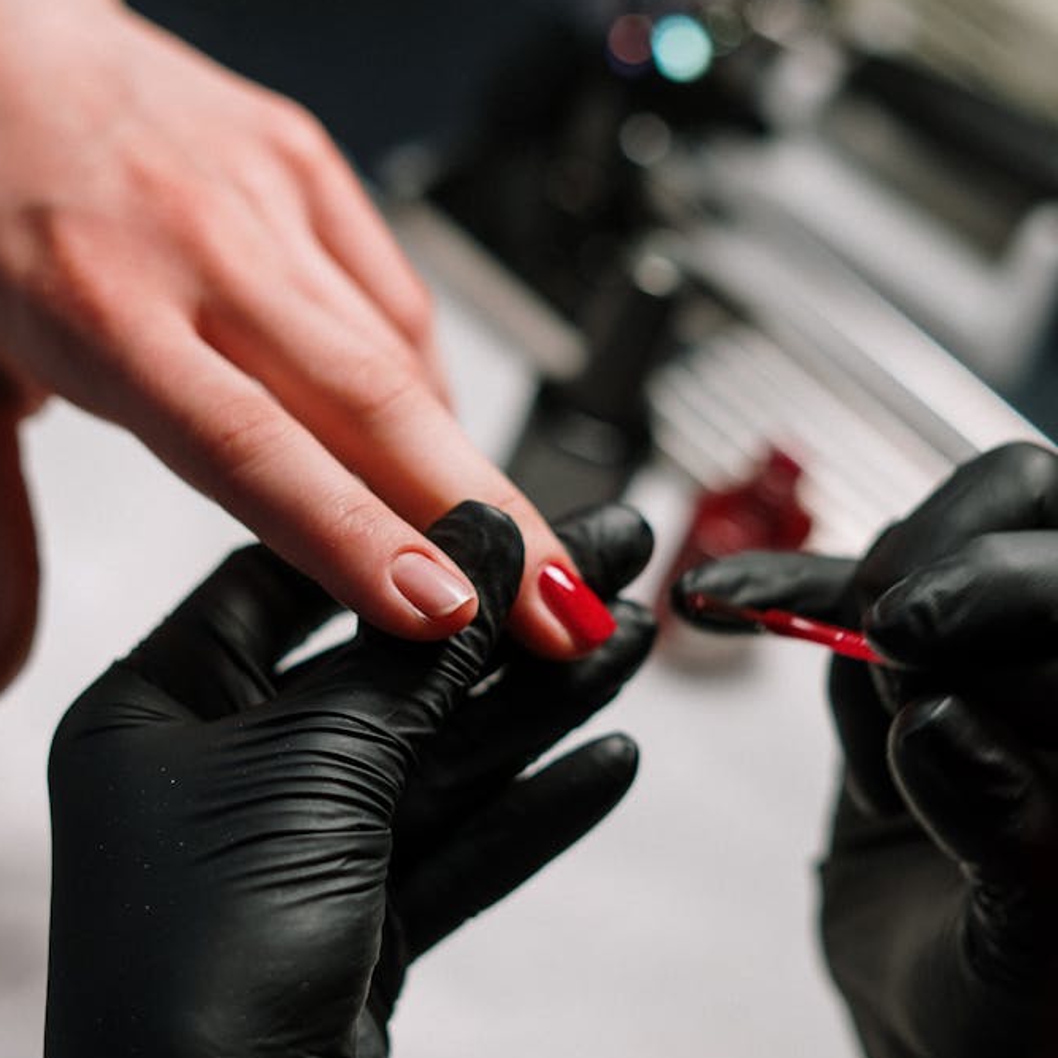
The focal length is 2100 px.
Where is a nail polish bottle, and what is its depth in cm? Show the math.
Pixel: (601, 395)
Edges: (546, 514), (668, 257)
Size in pixels = √((668 − 546)² + (514 − 257)²) = 284 px
Physical size ≈ 6.0 cm
Depth = focal length × physical size / size in pixels = 2100 × 6.0 / 284 = 44.4 cm
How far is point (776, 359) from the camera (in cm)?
49.8
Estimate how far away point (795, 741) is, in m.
0.432
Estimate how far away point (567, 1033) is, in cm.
37.0
